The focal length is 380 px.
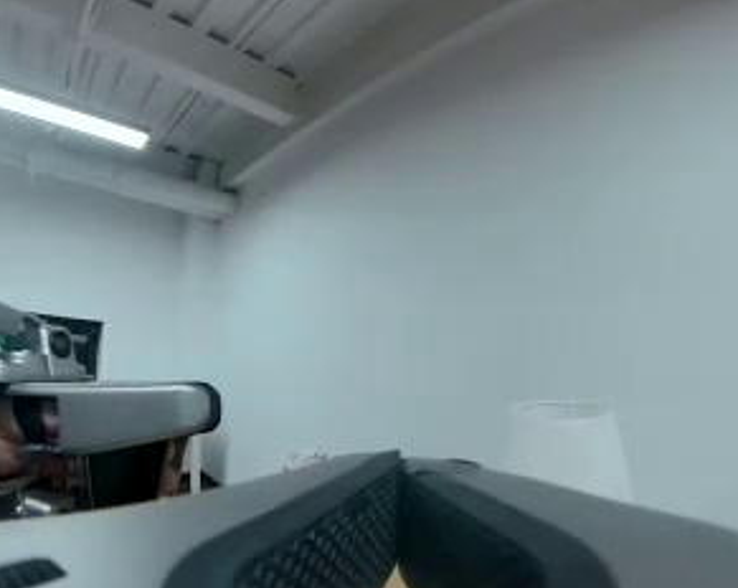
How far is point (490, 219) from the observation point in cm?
140.9

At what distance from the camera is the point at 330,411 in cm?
201.0

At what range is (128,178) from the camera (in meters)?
2.649

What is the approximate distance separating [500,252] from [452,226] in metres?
0.253

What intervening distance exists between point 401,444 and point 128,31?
246.0 centimetres

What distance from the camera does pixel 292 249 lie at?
2.422 metres

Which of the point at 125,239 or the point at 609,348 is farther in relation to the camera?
the point at 125,239

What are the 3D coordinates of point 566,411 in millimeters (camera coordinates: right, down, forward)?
(259, 160, 463)

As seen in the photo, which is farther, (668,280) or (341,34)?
(341,34)

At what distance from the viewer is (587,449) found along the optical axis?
0.388 meters

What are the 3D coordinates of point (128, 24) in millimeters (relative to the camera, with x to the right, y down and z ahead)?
(-1293, -1384, 1563)

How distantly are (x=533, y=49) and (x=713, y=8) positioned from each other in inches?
27.35

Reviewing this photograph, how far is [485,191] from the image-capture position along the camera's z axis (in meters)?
1.431

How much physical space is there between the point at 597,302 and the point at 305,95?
2.102 meters

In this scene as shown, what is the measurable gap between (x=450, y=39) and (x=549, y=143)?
700mm

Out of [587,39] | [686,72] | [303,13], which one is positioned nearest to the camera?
[686,72]

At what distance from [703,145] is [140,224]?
4.097m

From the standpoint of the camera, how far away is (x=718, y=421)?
807 mm

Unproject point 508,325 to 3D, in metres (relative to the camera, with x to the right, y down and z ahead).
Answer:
(0.500, 0.119, 1.328)

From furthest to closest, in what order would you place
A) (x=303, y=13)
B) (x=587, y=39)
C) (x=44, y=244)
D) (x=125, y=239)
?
1. (x=125, y=239)
2. (x=44, y=244)
3. (x=303, y=13)
4. (x=587, y=39)

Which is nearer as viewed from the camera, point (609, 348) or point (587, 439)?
point (587, 439)

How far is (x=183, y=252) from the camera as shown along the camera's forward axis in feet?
11.785

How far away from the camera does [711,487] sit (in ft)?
2.601
